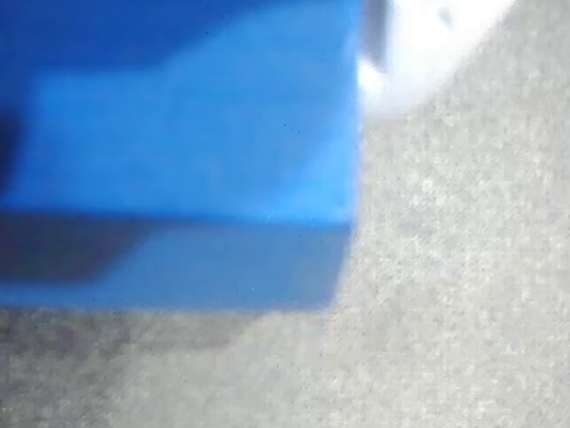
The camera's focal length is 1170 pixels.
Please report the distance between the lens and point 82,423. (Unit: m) 0.160 meters
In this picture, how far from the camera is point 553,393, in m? 0.167 meters
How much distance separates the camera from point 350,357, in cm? 16.5 centimeters
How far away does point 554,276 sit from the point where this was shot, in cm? 17.0 centimeters
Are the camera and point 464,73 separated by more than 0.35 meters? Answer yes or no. no
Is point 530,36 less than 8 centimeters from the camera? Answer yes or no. no
